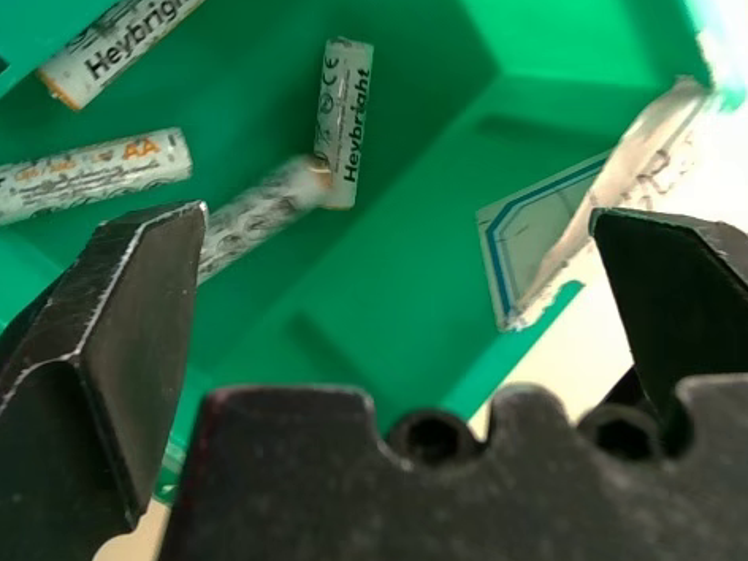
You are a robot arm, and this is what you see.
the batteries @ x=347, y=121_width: 0.6 inches.
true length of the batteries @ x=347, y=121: 2.2 inches.
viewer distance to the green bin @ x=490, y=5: 8.5 inches.
